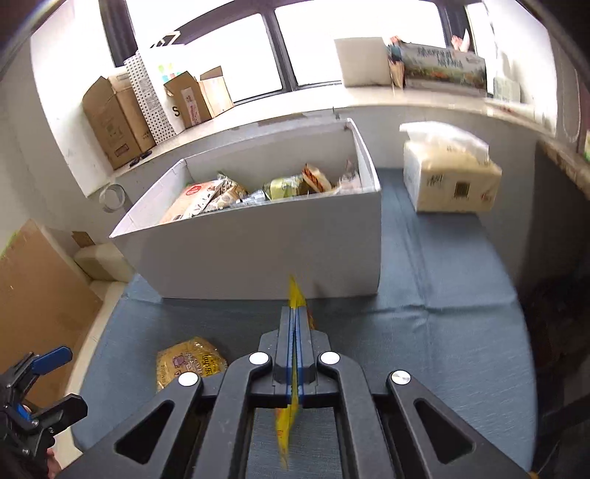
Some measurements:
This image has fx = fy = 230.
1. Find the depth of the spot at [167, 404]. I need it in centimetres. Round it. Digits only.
5
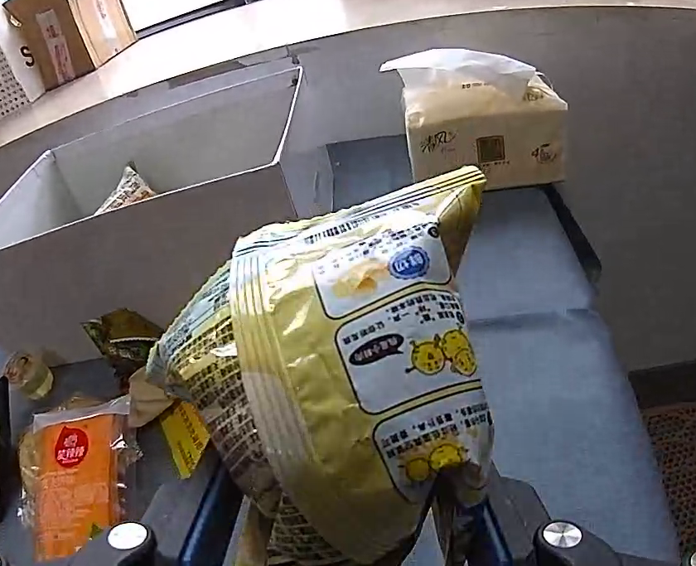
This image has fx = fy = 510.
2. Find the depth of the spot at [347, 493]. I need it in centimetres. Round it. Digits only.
8
